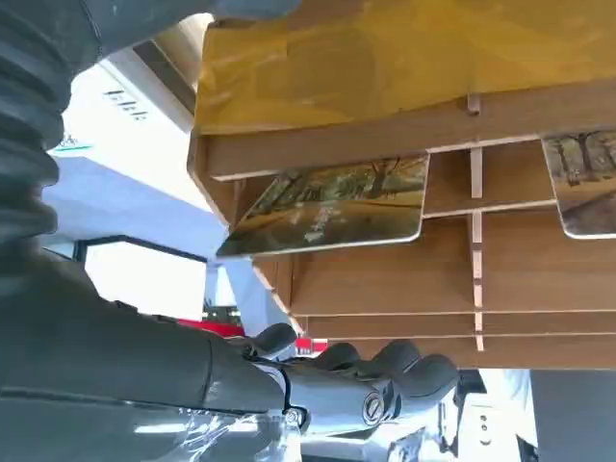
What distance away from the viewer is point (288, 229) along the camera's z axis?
113 millimetres

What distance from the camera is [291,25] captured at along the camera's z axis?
0.534ft

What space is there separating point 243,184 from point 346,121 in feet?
0.20

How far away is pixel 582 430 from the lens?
0.863ft

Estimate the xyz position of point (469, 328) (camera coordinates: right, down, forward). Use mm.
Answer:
(87, 53, 219)

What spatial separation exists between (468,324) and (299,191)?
0.461 feet

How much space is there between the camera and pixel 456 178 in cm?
15.3

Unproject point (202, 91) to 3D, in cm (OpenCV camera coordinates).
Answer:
(-4.1, -5.5, 16.9)

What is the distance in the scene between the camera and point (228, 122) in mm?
160

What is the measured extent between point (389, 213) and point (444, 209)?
0.05 meters

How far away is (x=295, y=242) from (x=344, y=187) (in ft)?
0.09

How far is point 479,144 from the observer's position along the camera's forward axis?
124 millimetres

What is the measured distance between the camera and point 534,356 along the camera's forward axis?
0.23 m

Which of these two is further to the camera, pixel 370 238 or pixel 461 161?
pixel 461 161

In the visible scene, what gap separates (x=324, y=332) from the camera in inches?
9.80

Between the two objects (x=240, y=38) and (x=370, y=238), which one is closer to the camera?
(x=370, y=238)
